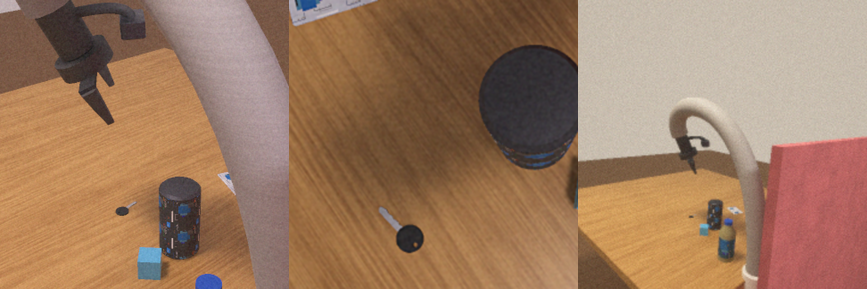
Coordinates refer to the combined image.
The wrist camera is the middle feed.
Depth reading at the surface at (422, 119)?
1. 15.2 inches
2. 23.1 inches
1
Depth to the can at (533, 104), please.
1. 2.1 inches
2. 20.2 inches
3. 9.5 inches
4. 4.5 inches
3
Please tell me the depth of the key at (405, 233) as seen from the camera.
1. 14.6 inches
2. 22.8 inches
1
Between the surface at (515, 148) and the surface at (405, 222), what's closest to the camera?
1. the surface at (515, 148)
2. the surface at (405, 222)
1
